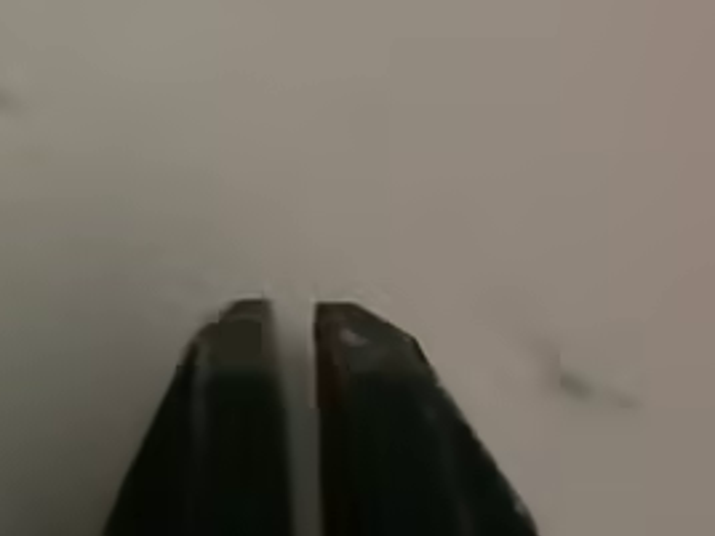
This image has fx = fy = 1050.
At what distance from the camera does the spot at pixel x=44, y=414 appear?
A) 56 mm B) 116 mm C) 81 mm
B
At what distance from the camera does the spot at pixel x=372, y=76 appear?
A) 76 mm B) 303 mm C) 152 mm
C
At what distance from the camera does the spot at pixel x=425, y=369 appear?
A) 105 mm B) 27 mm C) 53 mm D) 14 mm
A
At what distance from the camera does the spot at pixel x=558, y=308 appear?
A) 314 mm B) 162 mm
B
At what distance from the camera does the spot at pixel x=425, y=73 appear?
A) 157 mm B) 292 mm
A
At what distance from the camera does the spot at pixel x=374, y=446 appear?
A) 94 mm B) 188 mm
A
